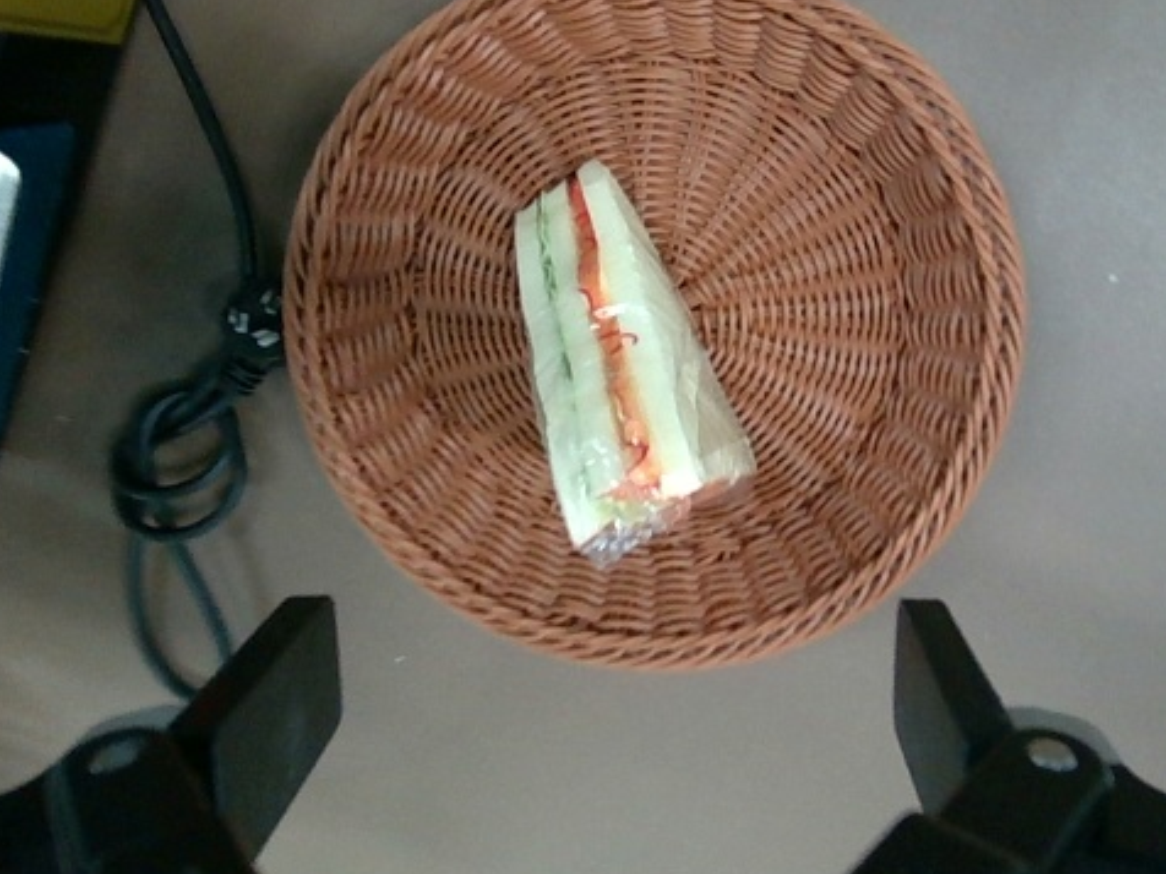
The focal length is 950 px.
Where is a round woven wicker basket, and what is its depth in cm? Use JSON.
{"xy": [883, 172], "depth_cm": 39.2}
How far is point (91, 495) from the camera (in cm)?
45.8
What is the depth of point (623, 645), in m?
0.40
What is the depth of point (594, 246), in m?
0.36
